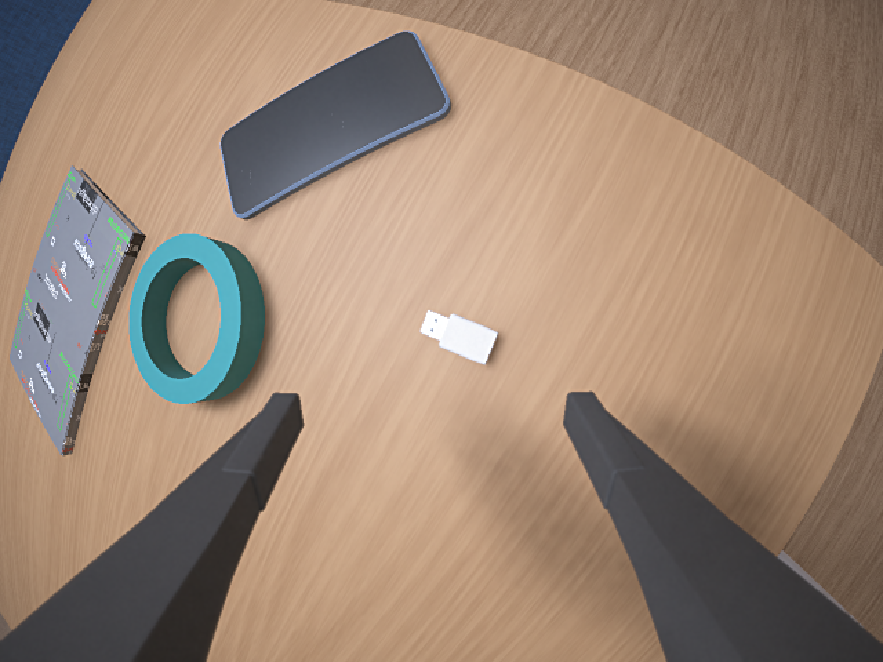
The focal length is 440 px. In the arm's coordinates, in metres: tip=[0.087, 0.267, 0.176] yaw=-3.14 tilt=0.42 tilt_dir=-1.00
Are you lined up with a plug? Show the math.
Plug: at (461, 335)
Spot straight below the gripper: (478, 381)
Gap right in the image ≈ -0.008 m
Gap up in the image ≈ 0.024 m
Image right, in the arm's axes = (cos(yaw), sin(yaw)) = (cos(-3.14), sin(-3.14)) = (-1.000, -0.002)
Image up, in the arm's axes = (-sin(yaw), cos(yaw)) = (0.002, -1.000)
Move = gap right × image right + gap up × image up = -0.008 × (-1.000, -0.002) + 0.024 × (0.002, -1.000) = (0.008, -0.024) m
New position = tip + move = (0.087, 0.267) + (0.008, -0.024) = (0.095, 0.243) m
Length of the move = √(0.008² + (-0.024)²) = 0.025 m
Lined up (within 0.02 m)? 0.025 ≥ 0.02, so no
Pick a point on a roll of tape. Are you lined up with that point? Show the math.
Roll of tape: at (233, 328)
Spot straight below the gripper: (478, 381)
Gap right in the image ≈ -0.134 m
Gap up in the image ≈ 0.028 m
Image right, in the arm's axes = (cos(yaw), sin(yaw)) = (cos(-3.14), sin(-3.14)) = (-1.000, -0.002)
Image up, in the arm's axes = (-sin(yaw), cos(yaw)) = (0.002, -1.000)
Move = gap right × image right + gap up × image up = -0.134 × (-1.000, -0.002) + 0.028 × (0.002, -1.000) = (0.134, -0.028) m
New position = tip + move = (0.087, 0.267) + (0.134, -0.028) = (0.221, 0.239) m
Length of the move = √(0.134² + (-0.028)²) = 0.137 m
Lined up (within 0.02 m)? 0.137 ≥ 0.02, so no
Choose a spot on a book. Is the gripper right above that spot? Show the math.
Book: at (72, 302)
Spot straight below the gripper: (478, 381)
Gap right in the image ≈ -0.342 m
Gap up in the image ≈ 0.054 m
Image right, in the arm's axes = (cos(yaw), sin(yaw)) = (cos(-3.14), sin(-3.14)) = (-1.000, -0.002)
Image up, in the arm's axes = (-sin(yaw), cos(yaw)) = (0.002, -1.000)
Move = gap right × image right + gap up × image up = -0.342 × (-1.000, -0.002) + 0.054 × (0.002, -1.000) = (0.342, -0.053) m
New position = tip + move = (0.087, 0.267) + (0.342, -0.053) = (0.429, 0.214) m
Length of the move = √(0.342² + (-0.053)²) = 0.346 m
Lined up (within 0.02 m)? 0.346 ≥ 0.02, so no
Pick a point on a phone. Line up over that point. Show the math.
Phone: at (331, 122)
Spot straight below the gripper: (478, 381)
Gap right in the image ≈ -0.085 m
Gap up in the image ≈ 0.152 m
Image right, in the arm's axes = (cos(yaw), sin(yaw)) = (cos(-3.14), sin(-3.14)) = (-1.000, -0.002)
Image up, in the arm's axes = (-sin(yaw), cos(yaw)) = (0.002, -1.000)
Move = gap right × image right + gap up × image up = -0.085 × (-1.000, -0.002) + 0.152 × (0.002, -1.000) = (0.085, -0.152) m
New position = tip + move = (0.087, 0.267) + (0.085, -0.152) = (0.172, 0.115) m
Length of the move = √(0.085² + (-0.152)²) = 0.174 m
Already lined up (within 0.02 m)? 0.174 ≥ 0.02, so no
